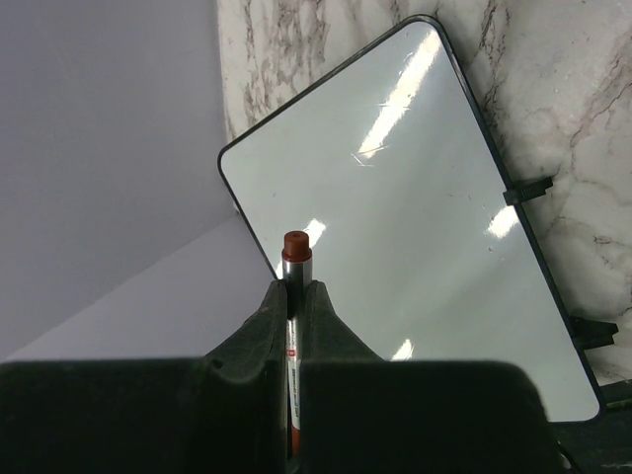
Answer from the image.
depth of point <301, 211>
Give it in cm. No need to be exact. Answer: 45 cm.
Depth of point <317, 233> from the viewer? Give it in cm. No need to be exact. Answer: 45 cm.
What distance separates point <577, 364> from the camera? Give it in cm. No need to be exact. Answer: 36 cm.
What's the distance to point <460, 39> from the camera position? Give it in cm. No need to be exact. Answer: 33 cm.
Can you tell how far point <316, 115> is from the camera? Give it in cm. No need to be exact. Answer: 40 cm.
